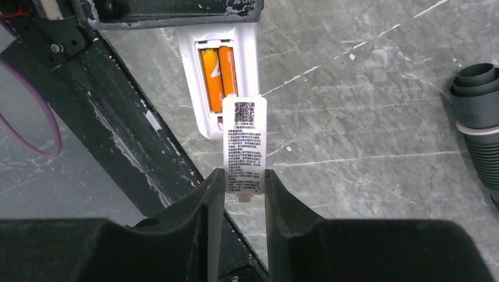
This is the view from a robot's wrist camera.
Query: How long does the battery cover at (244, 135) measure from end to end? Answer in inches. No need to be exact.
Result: around 2 inches
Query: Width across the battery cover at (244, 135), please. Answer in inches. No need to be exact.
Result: around 1 inch
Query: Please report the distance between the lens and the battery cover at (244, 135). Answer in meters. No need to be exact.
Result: around 0.15 meters
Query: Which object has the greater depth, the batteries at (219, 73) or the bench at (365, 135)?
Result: the bench
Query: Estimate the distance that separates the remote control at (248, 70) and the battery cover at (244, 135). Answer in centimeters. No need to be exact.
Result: around 4 centimeters
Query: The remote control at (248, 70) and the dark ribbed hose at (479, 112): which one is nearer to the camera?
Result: the remote control
